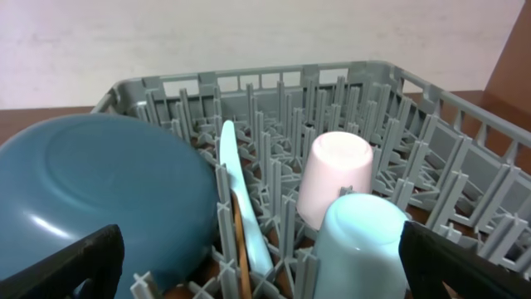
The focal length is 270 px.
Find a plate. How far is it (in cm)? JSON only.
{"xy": [99, 195], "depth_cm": 19.1}
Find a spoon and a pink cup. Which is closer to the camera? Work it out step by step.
Spoon: pixel (236, 191), depth ≈ 27.4 cm
Pink cup: pixel (333, 179), depth ≈ 24.3 cm
Compare the depths: 24.3 < 27.4
Closer to the camera: pink cup
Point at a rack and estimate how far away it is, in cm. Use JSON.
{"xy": [274, 79], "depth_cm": 49.4}
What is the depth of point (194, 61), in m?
0.56
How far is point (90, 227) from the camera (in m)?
0.18
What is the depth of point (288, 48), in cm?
56.3
